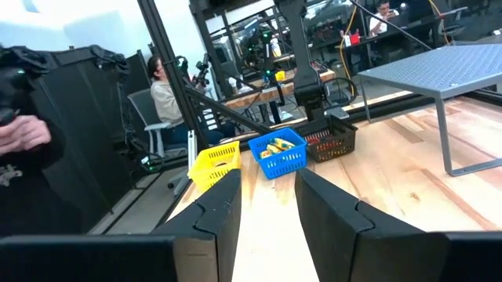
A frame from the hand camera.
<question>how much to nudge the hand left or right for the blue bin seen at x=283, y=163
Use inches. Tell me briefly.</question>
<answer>2.3 inches to the right or so.</answer>
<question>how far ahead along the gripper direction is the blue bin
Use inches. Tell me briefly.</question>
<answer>Estimated 15.6 inches.</answer>
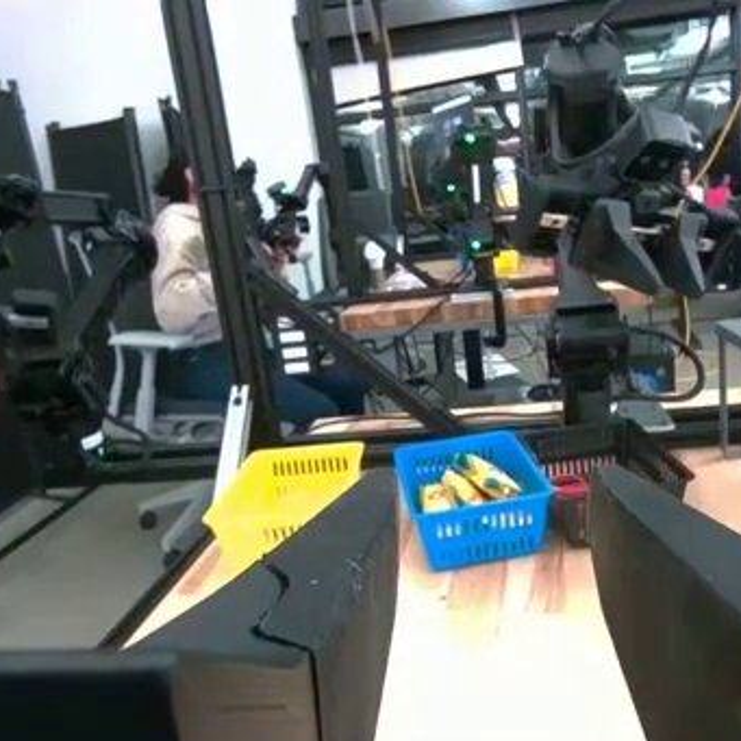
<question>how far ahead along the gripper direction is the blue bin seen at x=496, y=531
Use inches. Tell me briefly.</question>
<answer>Estimated 14.9 inches.</answer>
